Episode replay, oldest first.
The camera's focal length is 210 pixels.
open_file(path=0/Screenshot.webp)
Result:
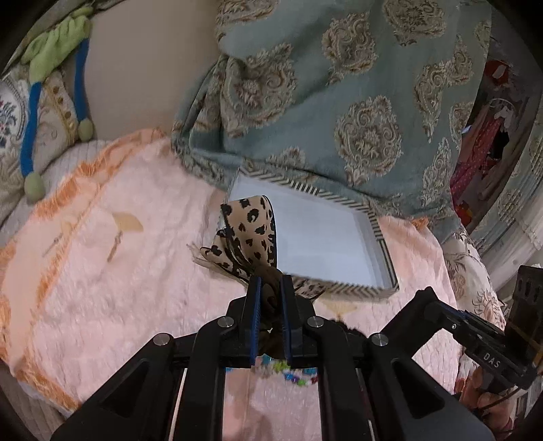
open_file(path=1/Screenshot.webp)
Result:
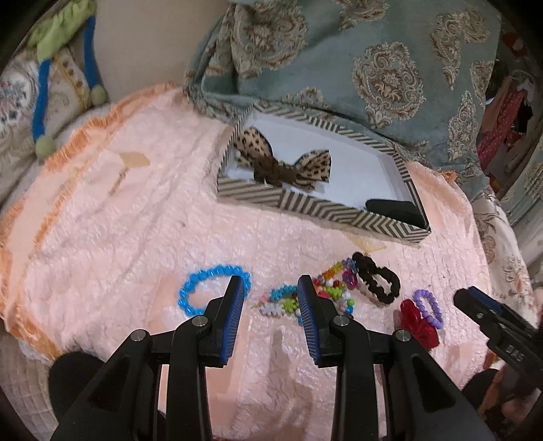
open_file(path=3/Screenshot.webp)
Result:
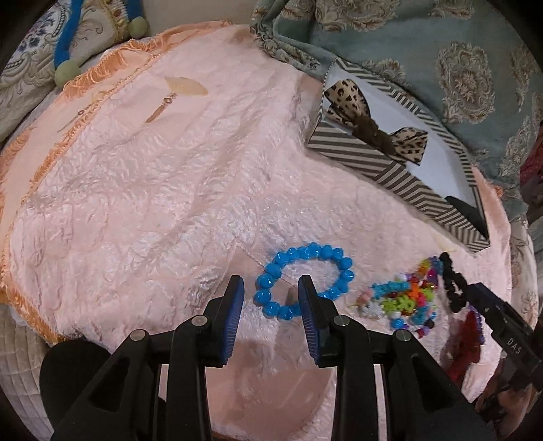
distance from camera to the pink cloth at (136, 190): 12 centimeters
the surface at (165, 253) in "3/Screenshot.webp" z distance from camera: 11 centimeters
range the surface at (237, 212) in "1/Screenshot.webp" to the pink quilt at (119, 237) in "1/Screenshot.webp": 14 centimeters
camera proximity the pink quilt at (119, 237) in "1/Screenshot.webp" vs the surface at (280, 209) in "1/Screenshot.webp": The pink quilt at (119, 237) in "1/Screenshot.webp"
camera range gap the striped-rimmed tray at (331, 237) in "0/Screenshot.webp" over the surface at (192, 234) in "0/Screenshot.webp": 11 centimeters
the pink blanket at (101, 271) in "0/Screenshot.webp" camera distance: 21 centimeters
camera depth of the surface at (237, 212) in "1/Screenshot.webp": 24 centimeters
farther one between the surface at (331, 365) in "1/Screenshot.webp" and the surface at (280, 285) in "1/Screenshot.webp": The surface at (280, 285) in "1/Screenshot.webp"
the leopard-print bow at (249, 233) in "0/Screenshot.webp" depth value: 15 centimeters
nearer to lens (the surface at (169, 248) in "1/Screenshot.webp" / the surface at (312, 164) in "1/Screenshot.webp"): The surface at (169, 248) in "1/Screenshot.webp"
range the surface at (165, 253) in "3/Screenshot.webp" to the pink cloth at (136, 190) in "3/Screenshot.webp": 5 centimeters
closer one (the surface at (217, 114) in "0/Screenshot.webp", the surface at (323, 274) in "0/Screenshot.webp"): The surface at (323, 274) in "0/Screenshot.webp"
